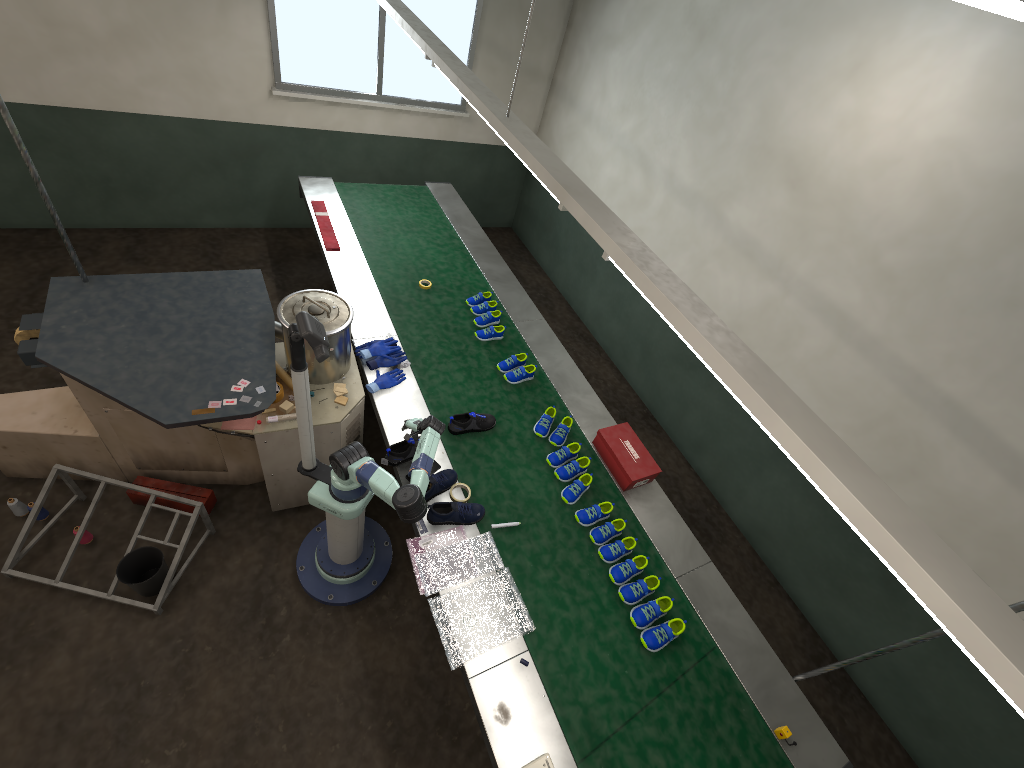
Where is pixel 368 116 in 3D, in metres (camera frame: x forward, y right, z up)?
(3.937, -1.213, 2.261)

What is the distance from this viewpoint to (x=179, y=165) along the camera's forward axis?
3.63 meters

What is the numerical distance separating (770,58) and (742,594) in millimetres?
3195

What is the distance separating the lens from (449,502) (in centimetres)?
194.7

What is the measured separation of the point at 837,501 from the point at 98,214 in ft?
16.35

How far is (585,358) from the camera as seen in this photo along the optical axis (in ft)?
13.63

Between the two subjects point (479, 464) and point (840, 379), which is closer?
point (479, 464)

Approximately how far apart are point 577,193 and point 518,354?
4.682ft

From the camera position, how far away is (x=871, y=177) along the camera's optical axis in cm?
230.1

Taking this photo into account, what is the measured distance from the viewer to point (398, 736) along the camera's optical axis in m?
2.06

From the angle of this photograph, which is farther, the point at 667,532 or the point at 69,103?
the point at 69,103

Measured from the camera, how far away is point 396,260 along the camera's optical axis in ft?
10.31

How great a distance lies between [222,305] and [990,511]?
3.63 metres

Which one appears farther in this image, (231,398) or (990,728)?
(990,728)

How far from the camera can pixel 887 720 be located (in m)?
2.63

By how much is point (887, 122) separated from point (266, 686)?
12.670 ft

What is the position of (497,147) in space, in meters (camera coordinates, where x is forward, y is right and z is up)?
(4.626, -0.144, 2.349)

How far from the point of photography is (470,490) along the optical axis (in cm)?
208.0

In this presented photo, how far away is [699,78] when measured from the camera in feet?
9.95

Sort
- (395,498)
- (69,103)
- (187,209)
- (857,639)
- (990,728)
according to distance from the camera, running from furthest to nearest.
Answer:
(187,209), (69,103), (857,639), (990,728), (395,498)

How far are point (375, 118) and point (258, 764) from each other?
4341 millimetres

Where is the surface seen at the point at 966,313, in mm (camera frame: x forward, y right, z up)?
(2072, 2022, 314)

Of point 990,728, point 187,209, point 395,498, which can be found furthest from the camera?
point 187,209
